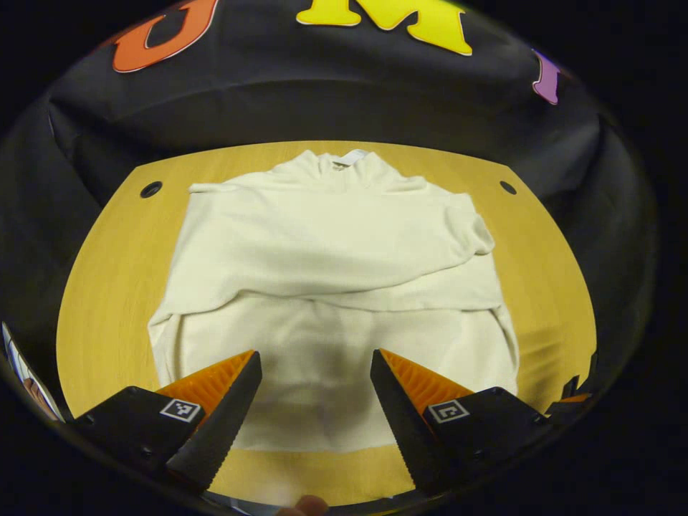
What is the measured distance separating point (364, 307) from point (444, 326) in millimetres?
93

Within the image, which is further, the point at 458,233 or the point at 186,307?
the point at 458,233

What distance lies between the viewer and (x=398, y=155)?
0.431m

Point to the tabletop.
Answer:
[102, 287]

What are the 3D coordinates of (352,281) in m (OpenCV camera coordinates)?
(0.009, 0.028, 0.238)

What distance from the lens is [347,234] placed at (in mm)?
284

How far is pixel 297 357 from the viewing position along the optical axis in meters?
0.191

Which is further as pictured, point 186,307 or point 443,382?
point 186,307

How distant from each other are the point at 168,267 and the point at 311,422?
276 millimetres

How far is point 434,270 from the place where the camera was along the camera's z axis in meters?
0.256

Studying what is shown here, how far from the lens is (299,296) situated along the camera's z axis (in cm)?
22.9

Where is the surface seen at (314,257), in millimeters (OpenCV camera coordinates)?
(-32, -1, 254)

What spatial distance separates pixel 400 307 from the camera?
0.229 m

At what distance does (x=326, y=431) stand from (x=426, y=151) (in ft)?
1.944

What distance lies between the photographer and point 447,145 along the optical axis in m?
0.452

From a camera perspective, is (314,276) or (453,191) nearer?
(314,276)

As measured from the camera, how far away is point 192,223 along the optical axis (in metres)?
0.266

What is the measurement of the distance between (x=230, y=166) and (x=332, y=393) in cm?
45.2
